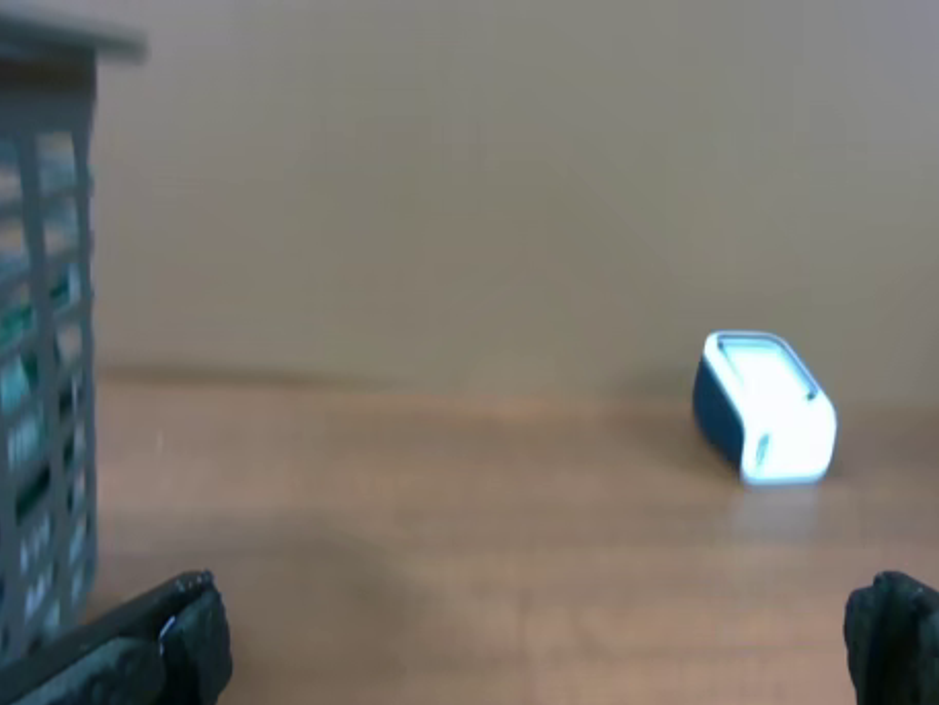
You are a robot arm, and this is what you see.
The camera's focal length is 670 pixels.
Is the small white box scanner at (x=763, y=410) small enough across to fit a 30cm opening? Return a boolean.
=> true
